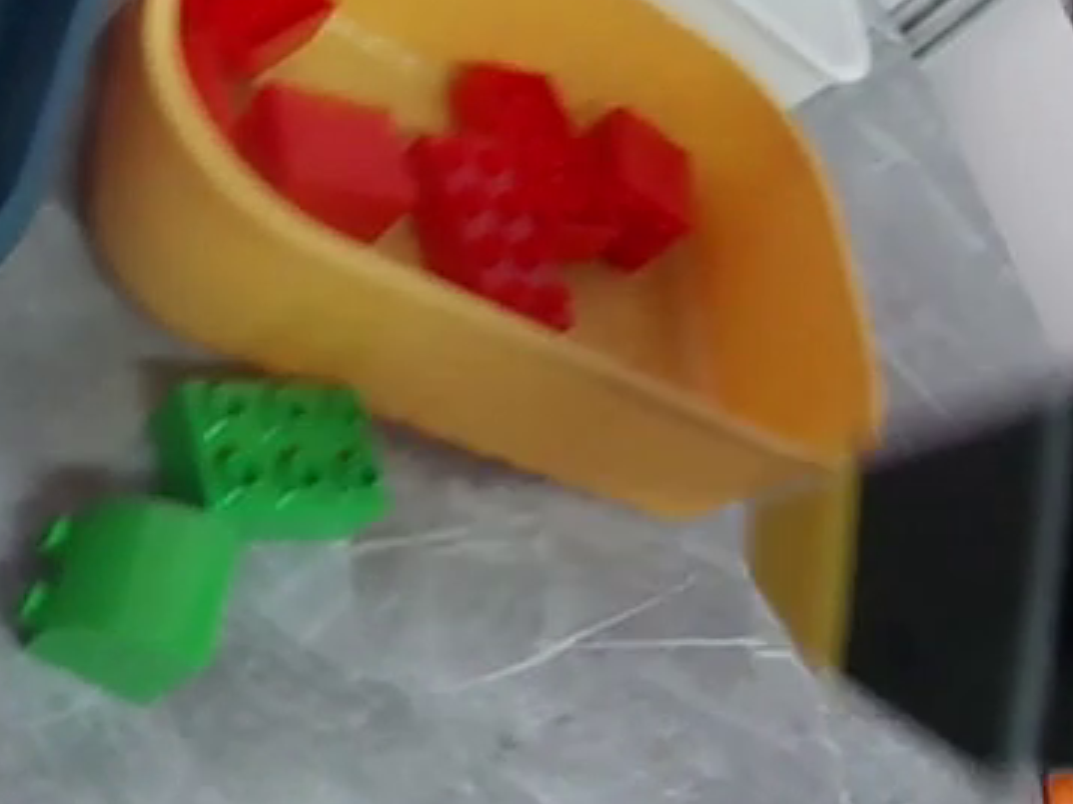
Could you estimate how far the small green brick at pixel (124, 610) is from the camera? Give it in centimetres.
That's 23.3 centimetres.
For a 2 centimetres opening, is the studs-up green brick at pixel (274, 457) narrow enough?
No.
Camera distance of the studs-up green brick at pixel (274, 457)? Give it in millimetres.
Close to 280 millimetres.
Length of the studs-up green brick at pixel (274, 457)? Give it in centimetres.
About 5.0 centimetres.
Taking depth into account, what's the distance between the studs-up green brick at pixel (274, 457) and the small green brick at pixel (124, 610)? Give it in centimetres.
Estimated: 5.9 centimetres.
